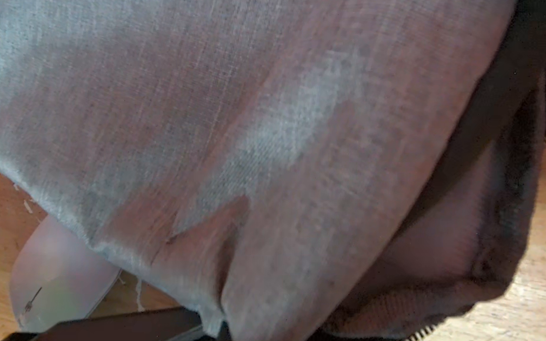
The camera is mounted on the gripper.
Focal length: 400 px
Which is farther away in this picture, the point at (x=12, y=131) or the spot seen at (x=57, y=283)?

the spot seen at (x=57, y=283)

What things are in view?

grey fabric item with dark trim, pale rounded object, wooden surface, dark gripper parts

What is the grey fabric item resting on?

a wooden surface

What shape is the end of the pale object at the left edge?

It has a smooth, rounded end.

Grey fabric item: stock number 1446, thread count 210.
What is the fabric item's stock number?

1446

